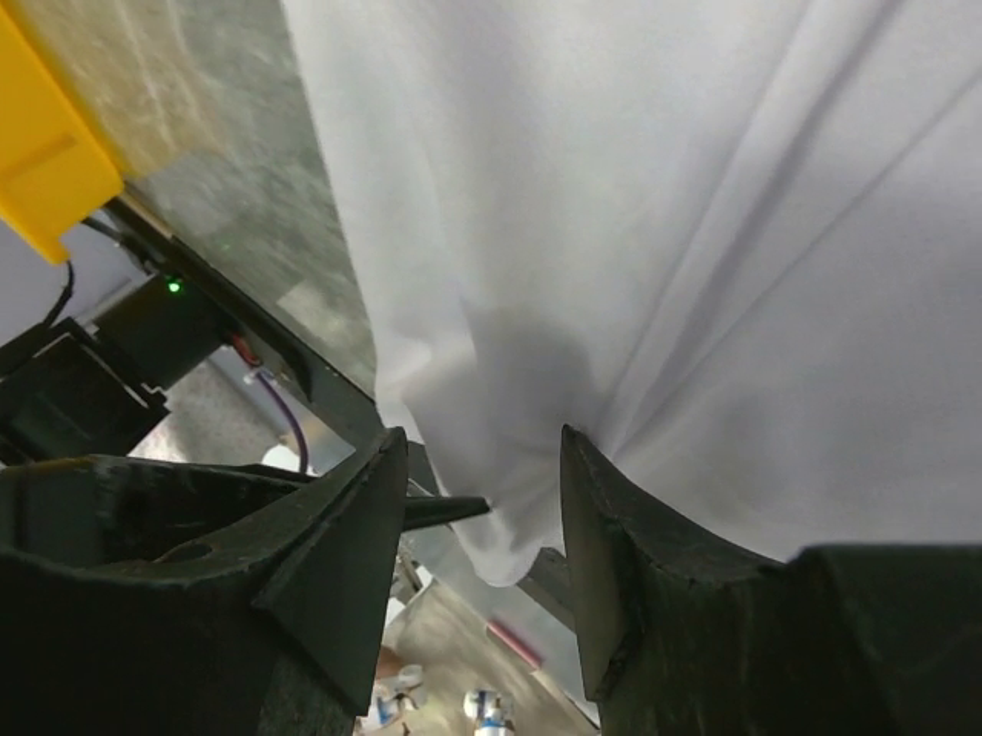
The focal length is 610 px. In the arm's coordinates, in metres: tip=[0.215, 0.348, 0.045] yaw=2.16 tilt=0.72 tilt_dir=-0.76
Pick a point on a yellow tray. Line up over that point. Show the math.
Yellow tray: at (59, 175)
Where the gripper would land: (522, 397)
Offset right in the image: about -0.303 m
Offset up in the image: about -0.080 m, after correcting for the viewing angle (in raw pixels, the point is above the landing spot)
Image right, in the arm's axes = (cos(yaw), sin(yaw)) = (cos(2.16), sin(2.16)) = (-0.556, 0.831)
Image up, in the arm's axes = (-sin(yaw), cos(yaw)) = (-0.831, -0.556)
Move = offset right * image right + offset up * image up = -0.303 * (-0.556, 0.831) + (-0.080) * (-0.831, -0.556) = (0.235, -0.207) m
New position = tip + move = (0.215, 0.348) + (0.235, -0.207) = (0.450, 0.141) m
Distance to move = sqrt(0.235^2 + (-0.207)^2) = 0.313 m
Lined up before moving (within 0.02 m)? 0.313 >= 0.02, so no
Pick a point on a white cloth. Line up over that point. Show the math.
White cloth: at (677, 229)
Where the gripper would land: (522, 397)
Offset right in the image: about 0.020 m
Offset up in the image: about 0.064 m
Image right, in the arm's axes = (cos(yaw), sin(yaw)) = (cos(2.16), sin(2.16)) = (-0.556, 0.831)
Image up, in the arm's axes = (-sin(yaw), cos(yaw)) = (-0.831, -0.556)
Move = offset right * image right + offset up * image up = 0.020 * (-0.556, 0.831) + 0.064 * (-0.831, -0.556) = (-0.064, -0.019) m
New position = tip + move = (0.215, 0.348) + (-0.064, -0.019) = (0.151, 0.329) m
Distance to move = sqrt((-0.064)^2 + (-0.019)^2) = 0.067 m
Lined up before moving (within 0.02 m)? 0.067 >= 0.02, so no
